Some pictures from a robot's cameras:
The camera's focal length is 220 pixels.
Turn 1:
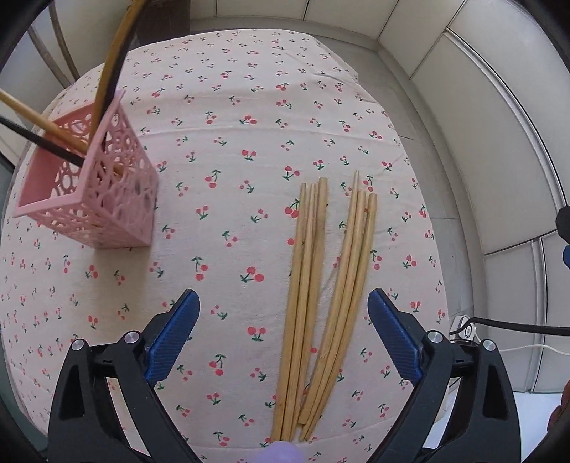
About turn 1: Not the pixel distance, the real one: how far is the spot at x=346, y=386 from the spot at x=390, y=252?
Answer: approximately 12.9 centimetres
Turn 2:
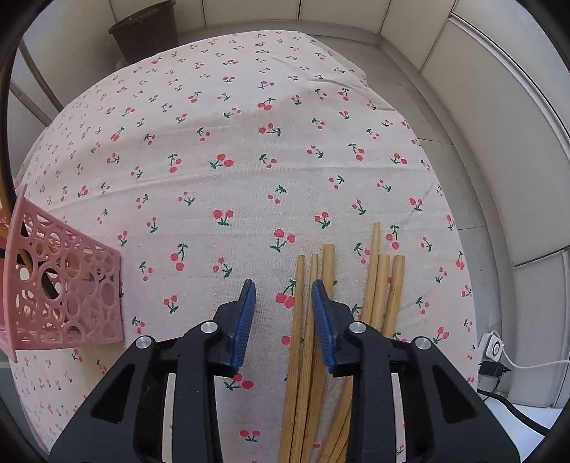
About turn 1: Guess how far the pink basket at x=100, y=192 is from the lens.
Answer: approximately 8.3 centimetres
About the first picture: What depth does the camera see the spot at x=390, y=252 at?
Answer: approximately 19.1 centimetres
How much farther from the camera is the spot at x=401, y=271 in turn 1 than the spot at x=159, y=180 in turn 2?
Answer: 3.8 centimetres
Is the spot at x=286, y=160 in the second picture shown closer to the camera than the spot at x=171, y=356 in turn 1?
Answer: no
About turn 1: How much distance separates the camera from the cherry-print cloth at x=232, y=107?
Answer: approximately 20.5 centimetres
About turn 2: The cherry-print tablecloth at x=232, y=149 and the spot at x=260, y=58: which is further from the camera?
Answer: the spot at x=260, y=58
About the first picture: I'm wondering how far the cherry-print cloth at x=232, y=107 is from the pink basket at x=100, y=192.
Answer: approximately 17.2 centimetres
